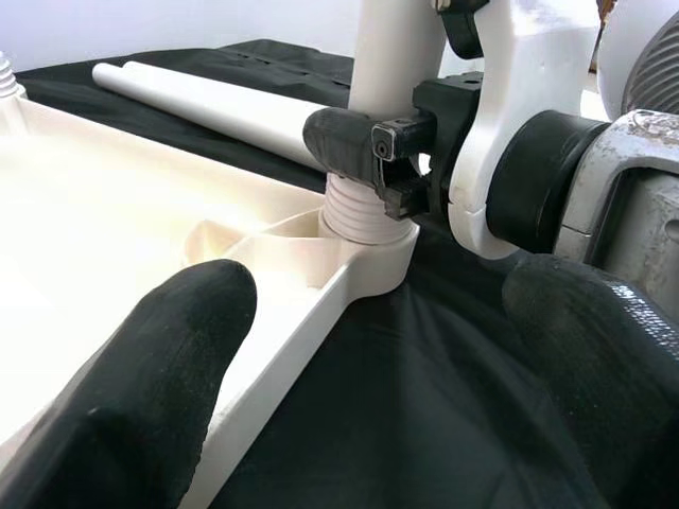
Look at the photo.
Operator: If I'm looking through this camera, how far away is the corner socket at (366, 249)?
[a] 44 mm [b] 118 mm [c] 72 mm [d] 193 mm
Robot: [d]
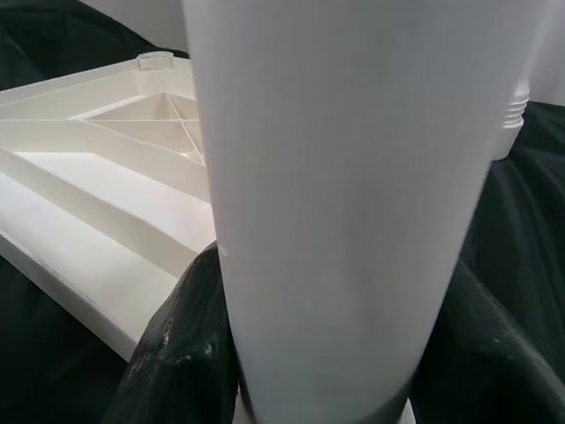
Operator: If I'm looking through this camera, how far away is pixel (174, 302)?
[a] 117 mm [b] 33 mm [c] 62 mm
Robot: [c]
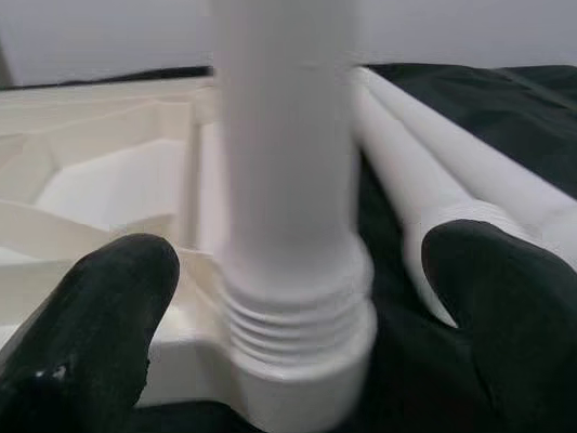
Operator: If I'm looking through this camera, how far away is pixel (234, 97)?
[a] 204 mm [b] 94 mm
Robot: [b]
